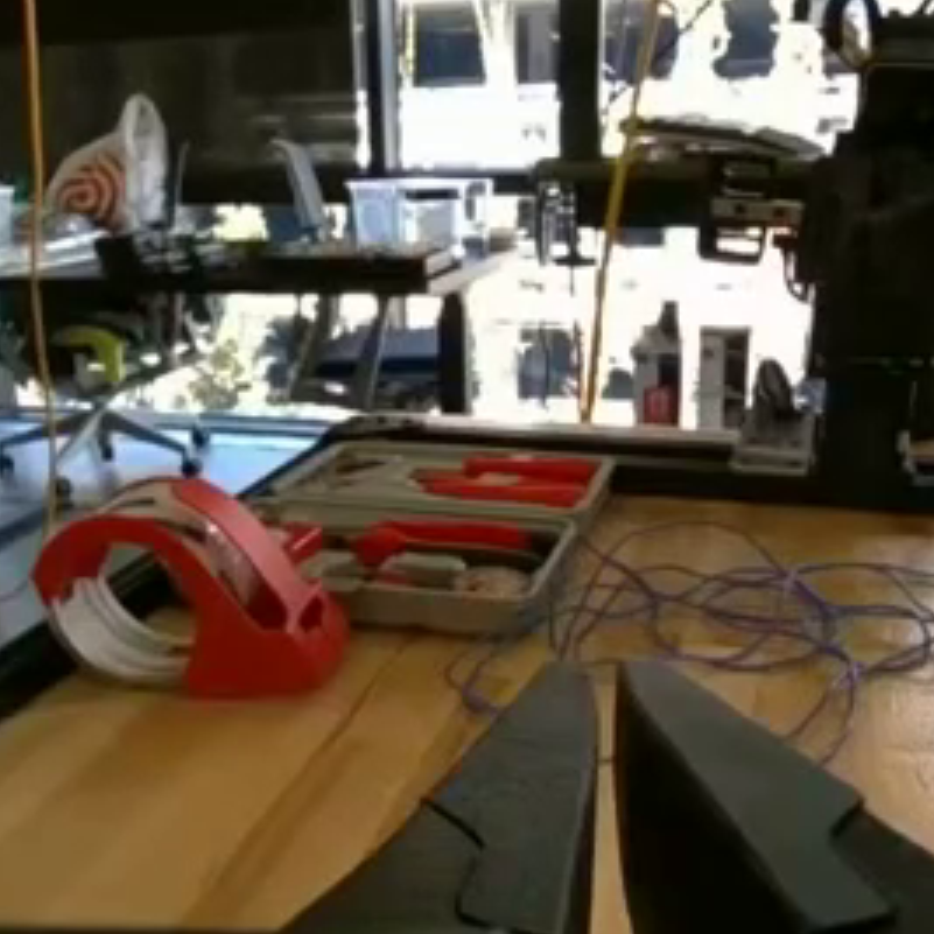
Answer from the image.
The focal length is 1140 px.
### x, y, z in millimeters of the red tape dispenser relative to the camera (x right, y down, z forward)?
[-93, 58, 507]

